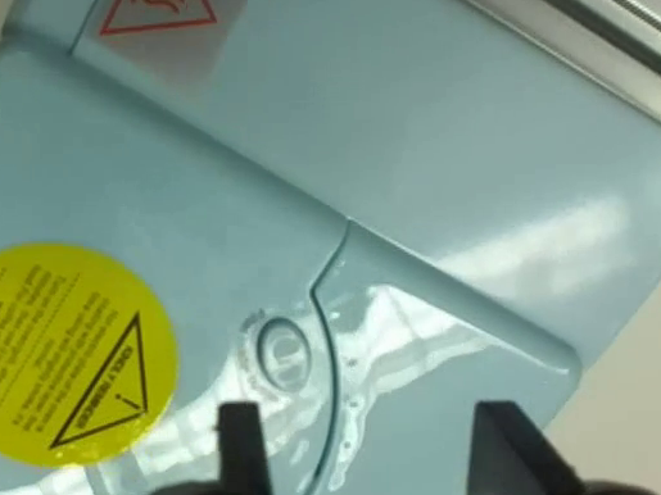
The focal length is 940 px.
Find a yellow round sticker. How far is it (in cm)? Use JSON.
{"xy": [58, 359], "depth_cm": 24.5}
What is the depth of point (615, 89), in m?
0.226
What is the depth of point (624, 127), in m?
0.230
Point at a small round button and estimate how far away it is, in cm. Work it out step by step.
Position in the image: (285, 349)
Edge pixels: (284, 319), (284, 390)
Span in pixels = 390 - 319 = 71 px
Real span: about 1.9 cm
Distance = focal length * real span / span in pixels = 940 * 1.9 / 71 = 25.2 cm
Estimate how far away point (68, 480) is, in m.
0.257
